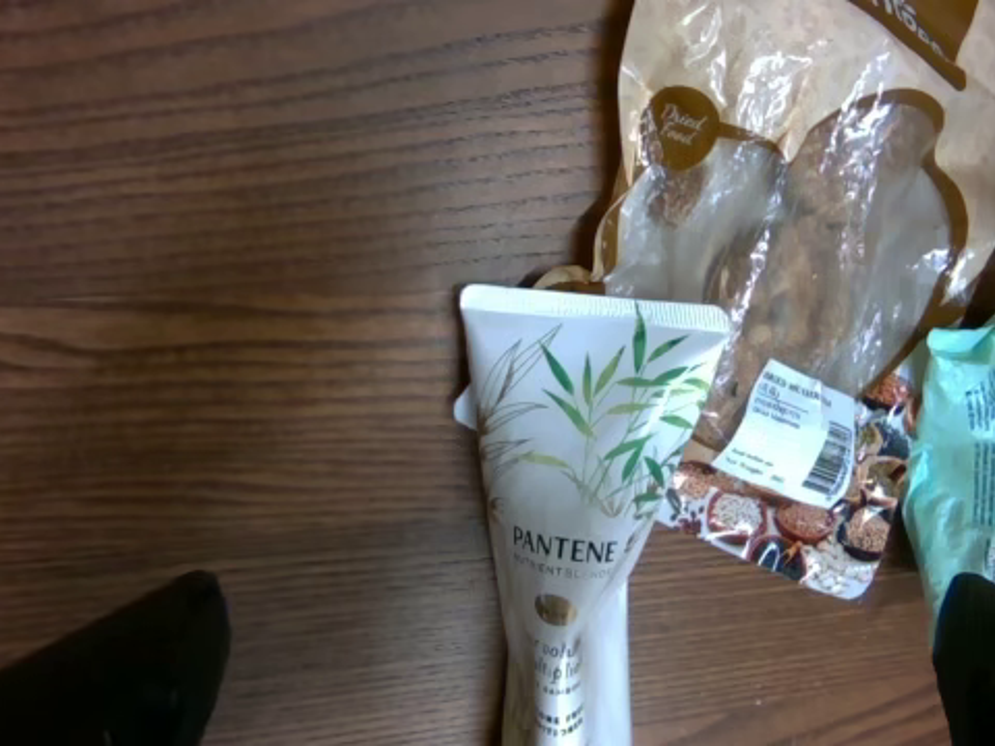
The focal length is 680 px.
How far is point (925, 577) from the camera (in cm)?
24.5
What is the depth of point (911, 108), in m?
0.22
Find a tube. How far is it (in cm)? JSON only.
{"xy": [593, 365], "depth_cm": 20.0}
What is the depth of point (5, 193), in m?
0.18
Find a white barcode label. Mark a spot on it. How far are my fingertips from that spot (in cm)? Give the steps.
Where the fingertips would meet: pixel (565, 610), depth ≈ 9.5 cm
White barcode label: pixel (786, 454), depth ≈ 21.8 cm
Forward = object depth - fingertip depth = 21.8 - 9.5 = 12.3 cm
Right of the fingertips ≈ 7.0 cm
Down from the fingertips ≈ -0.7 cm
Distance = √(forward² + right² + down²) = √(12.3² + 7.0² + (-0.7)²) = 14.2 cm
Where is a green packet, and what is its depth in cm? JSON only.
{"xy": [989, 504], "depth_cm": 24.0}
